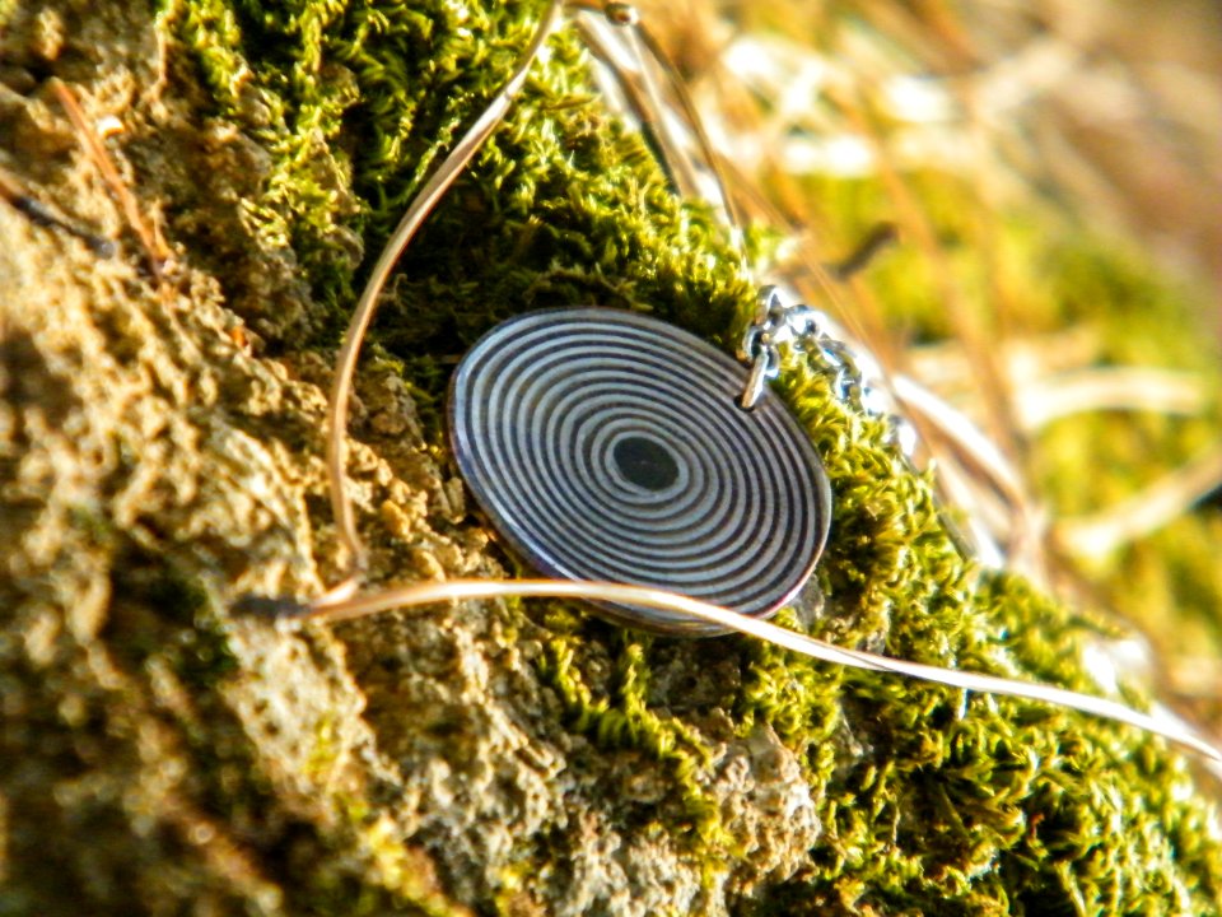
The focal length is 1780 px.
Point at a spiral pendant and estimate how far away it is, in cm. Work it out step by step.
Position in the image: (637, 461)
Edge pixels: (461, 366), (812, 561)
Span in the image = √((812 − 461)² + (561 − 366)²) = 402 px
Real span ≈ 2.9 cm
Distance from the camera = focal length × real span / span in the image = 1780 × 2.9 / 402 = 12.8 cm
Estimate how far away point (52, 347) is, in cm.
11.2
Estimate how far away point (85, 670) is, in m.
0.11
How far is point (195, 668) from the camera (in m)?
0.11
